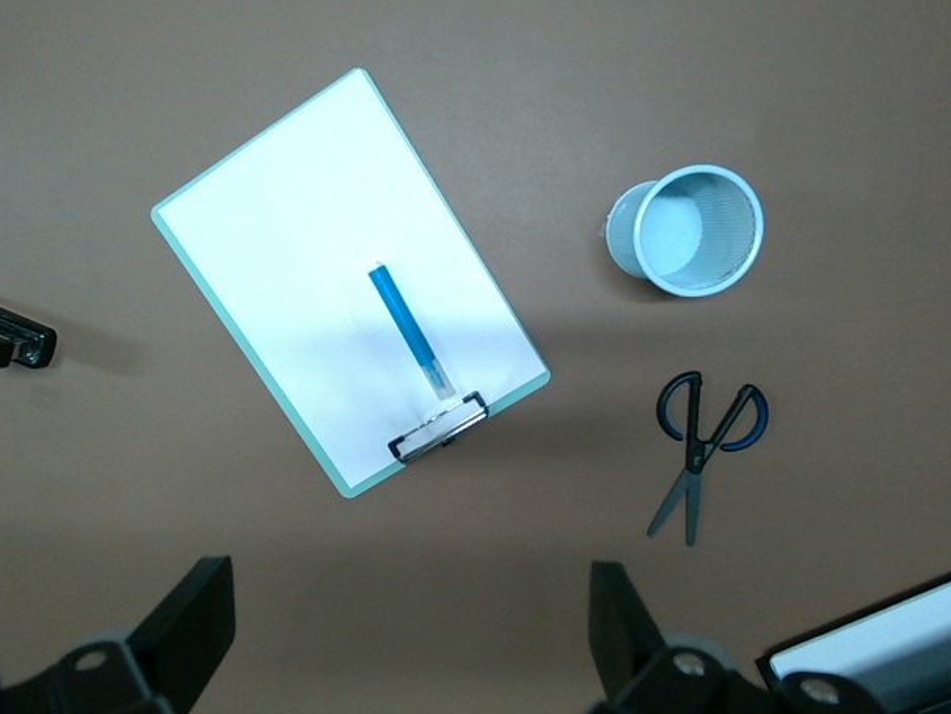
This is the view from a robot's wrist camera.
Query: To swap the blue marker @ (396, 305) and the scissors @ (699, 448), which way should someone at the camera slide the blue marker @ (396, 305), right or left?
Result: Right
Query: With only rightward moves allowed in the camera's view, which of the scissors @ (699, 448) or the blue marker @ (396, 305) should be moved to close the gap between them?
Result: The blue marker
